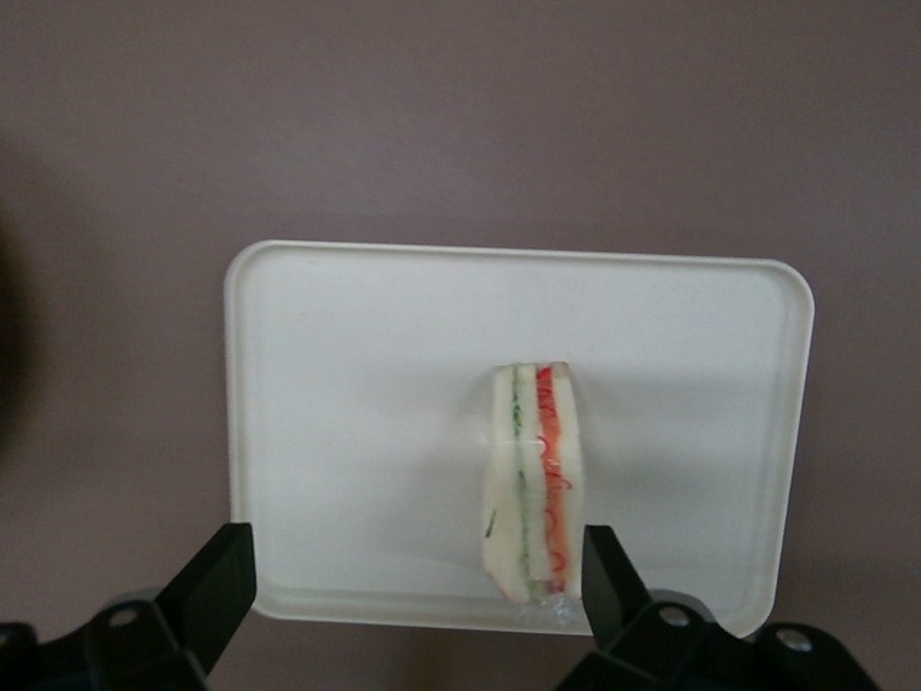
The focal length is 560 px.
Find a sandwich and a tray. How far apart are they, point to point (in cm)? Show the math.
Sandwich: pixel (533, 484), depth ≈ 32.5 cm
Tray: pixel (359, 389), depth ≈ 37.9 cm
Gap in the image plane ≈ 12.3 cm
Depth gap = 37.9 - 32.5 = 5.4 cm
Straight-line distance = sqrt(gap in the image plane^2 + depth gap^2) = sqrt(12.3^2 + 5.4^2) = 13.4 cm
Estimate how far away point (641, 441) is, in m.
0.38
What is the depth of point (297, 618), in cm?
40.5
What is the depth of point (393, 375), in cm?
37.7
